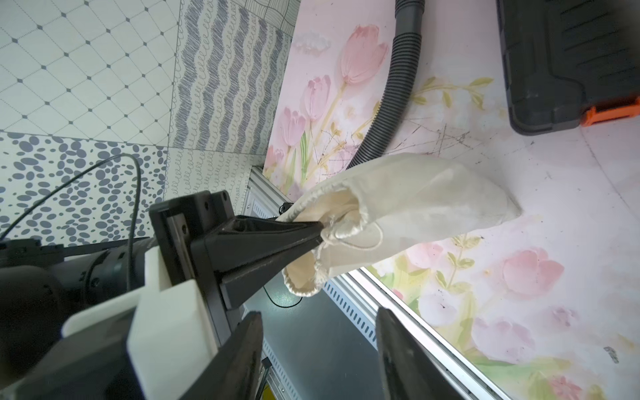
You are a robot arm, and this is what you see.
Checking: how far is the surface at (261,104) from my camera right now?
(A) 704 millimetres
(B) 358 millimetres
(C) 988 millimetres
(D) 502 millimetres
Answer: A
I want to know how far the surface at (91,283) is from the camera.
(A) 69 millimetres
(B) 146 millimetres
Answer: B
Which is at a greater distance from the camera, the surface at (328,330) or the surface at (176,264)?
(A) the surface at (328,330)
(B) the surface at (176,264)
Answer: A
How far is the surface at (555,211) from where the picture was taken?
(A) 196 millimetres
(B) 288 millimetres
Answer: B
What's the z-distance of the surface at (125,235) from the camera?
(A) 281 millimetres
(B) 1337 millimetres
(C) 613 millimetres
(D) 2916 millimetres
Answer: C
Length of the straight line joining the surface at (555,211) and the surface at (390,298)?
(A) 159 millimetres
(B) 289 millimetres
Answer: B
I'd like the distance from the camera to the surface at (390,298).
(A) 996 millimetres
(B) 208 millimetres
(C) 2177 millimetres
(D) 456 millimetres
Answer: D
